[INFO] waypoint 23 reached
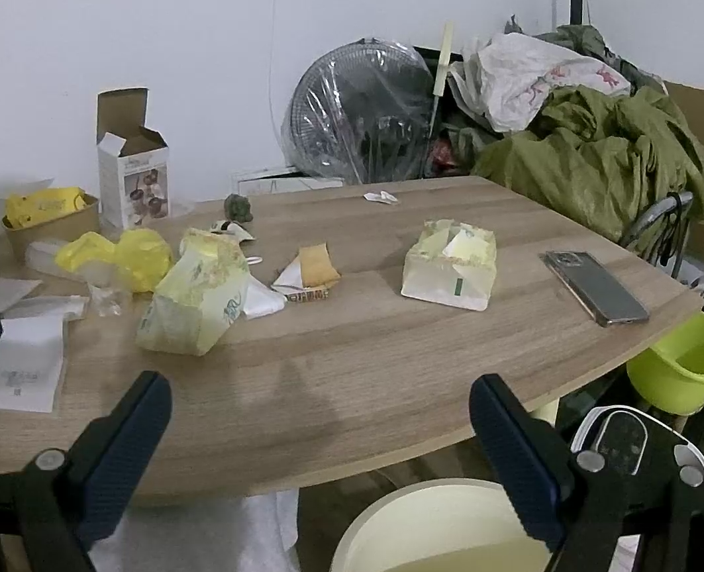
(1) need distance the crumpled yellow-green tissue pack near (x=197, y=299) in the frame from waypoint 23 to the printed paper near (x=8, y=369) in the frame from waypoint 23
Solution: 19.2 cm
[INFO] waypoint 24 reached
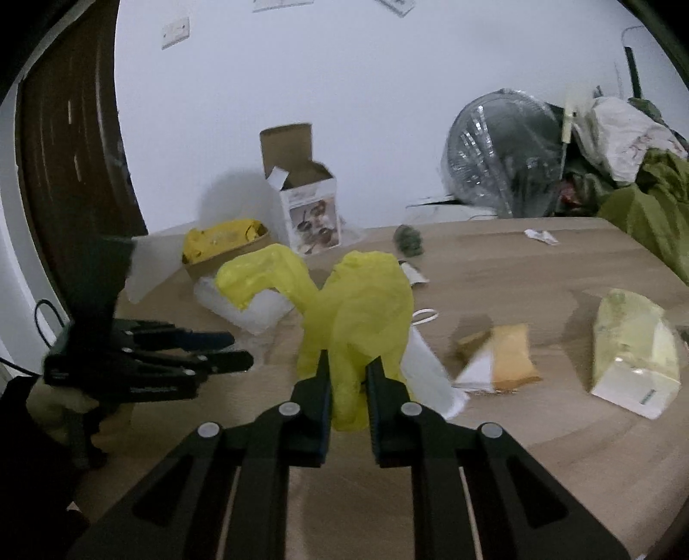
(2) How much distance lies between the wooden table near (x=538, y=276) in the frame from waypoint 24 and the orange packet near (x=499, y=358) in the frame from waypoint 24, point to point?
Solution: 20.3 cm
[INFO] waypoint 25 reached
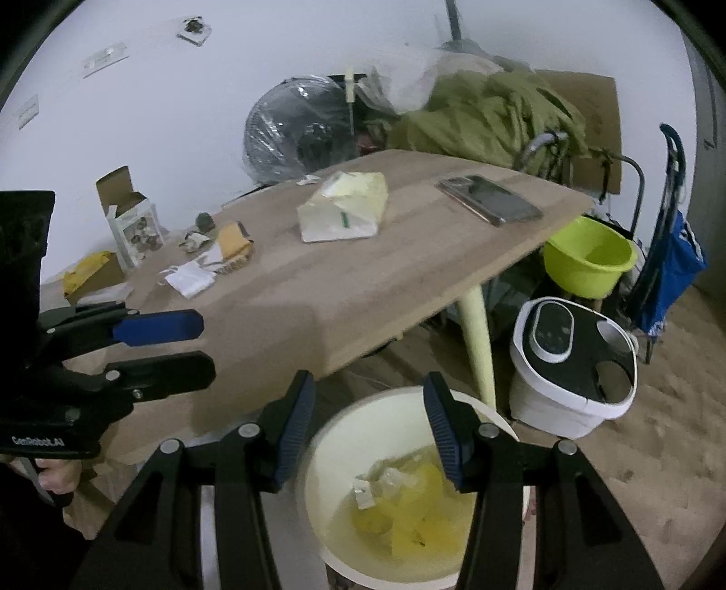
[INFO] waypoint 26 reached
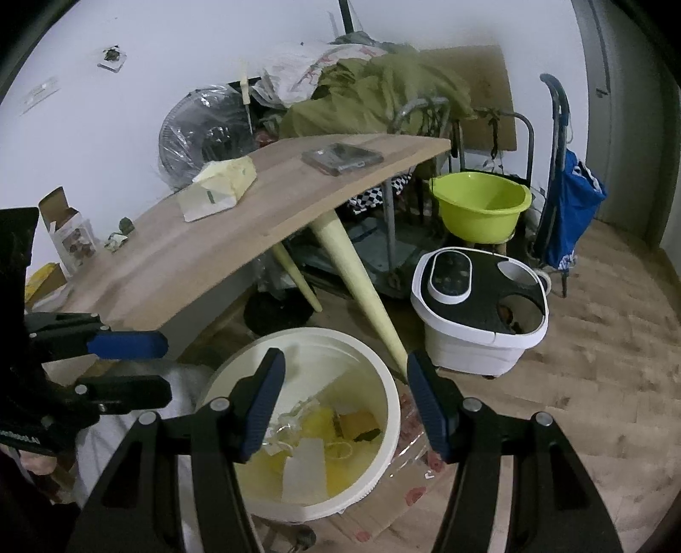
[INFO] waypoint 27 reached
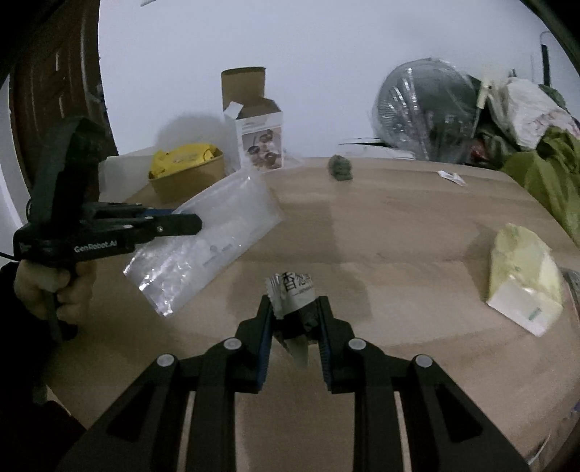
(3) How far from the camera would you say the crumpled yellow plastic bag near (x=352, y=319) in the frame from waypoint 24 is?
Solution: 12.1 cm
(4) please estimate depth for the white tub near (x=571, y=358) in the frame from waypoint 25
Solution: 52.8 cm
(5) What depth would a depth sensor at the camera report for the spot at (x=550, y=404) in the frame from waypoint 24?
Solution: 15.0 cm
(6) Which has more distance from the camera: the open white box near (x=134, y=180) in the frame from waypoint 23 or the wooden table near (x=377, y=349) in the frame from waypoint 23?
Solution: the open white box
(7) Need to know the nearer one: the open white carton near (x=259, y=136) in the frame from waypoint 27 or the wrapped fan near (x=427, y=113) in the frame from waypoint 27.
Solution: the open white carton
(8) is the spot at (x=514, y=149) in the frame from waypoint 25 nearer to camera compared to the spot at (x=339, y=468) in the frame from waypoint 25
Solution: no
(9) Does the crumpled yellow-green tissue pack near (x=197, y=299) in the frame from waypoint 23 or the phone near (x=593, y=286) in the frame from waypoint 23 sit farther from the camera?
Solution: the phone
